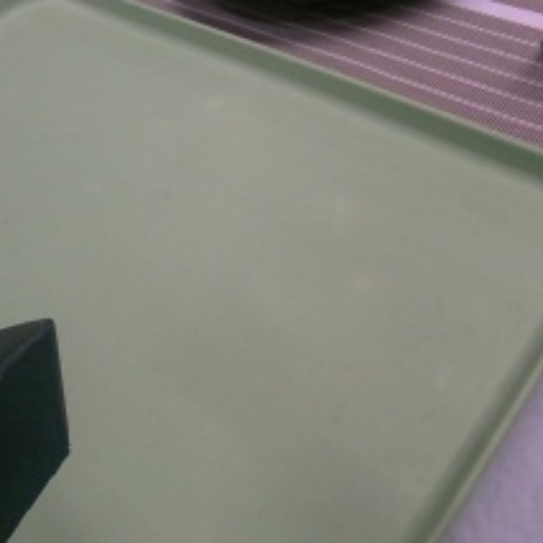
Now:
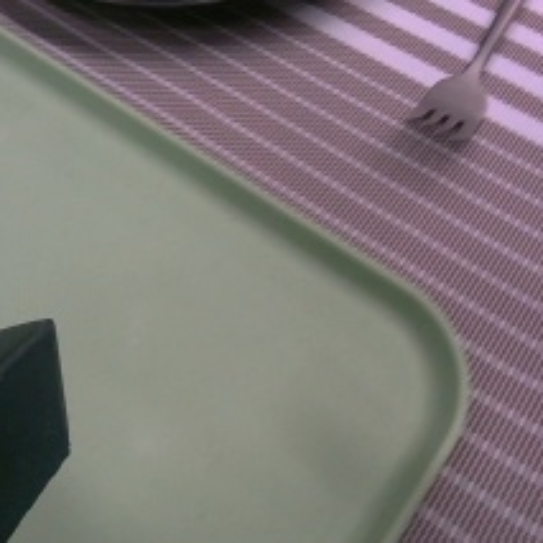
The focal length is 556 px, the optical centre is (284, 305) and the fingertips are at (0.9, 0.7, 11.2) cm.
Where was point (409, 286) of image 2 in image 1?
out of view
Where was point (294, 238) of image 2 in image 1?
[457, 140]
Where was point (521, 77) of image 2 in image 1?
out of view
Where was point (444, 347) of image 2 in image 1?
out of view
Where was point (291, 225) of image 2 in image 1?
[449, 127]
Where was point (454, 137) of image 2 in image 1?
out of view
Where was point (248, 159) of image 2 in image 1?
[408, 98]
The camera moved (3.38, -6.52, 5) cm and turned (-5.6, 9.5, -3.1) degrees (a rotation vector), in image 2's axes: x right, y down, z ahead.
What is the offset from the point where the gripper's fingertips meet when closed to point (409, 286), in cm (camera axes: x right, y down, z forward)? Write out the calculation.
Match in image 1: out of view, so can't triangulate
Depth by eye ≈ 16.3 cm
Right of the camera = (x - centre x) × depth / focal length = (409 - 284) × 16.3 / 556 = 3.7 cm
Down from the camera = (y - centre y) × depth / focal length = (286 - 305) × 16.3 / 556 = -0.6 cm
Offset = (right, down, depth) - fingertips = (3.7, -0.6, 16.3) - (0.9, 0.7, 11.2) = (2.8, -1.3, 5.1) cm
Would closing now pinch that exact spot? no
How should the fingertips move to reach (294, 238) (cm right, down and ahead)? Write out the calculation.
Match in image 1: (457, 140)
Lens distortion: small
Corrected for the turn = (457, 140) rotated by (5.6, -9.5, 3.1) degrees = (374, 94)
Shift in y = 94 - 238 = -144 px
Pixels from centre = 94 - 305 = -211 px
Depth = (focal length × move down - pixels from centre × move ahead) / shift = (556 × (-6.52) - (-211) × 5) / (-144) = (-3625.12 - (-1055)) / (-144) = -2570.12 / (-144) = 17.8 cm
Right of the camera = (x - centre x) × depth / focal length = (294 - 284) × 17.8 / 556 = 0.3 cm
Down from the camera = (y - centre y) × depth / focal length = (238 - 305) × 17.8 / 556 = -2.1 cm
Offset = (right, down, depth) - fingertips = (0.3, -2.1, 17.8) - (0.9, 0.7, 11.2) = (-0.6, -2.8, 6.6) cm
Would closing now pinch that exact spot? no
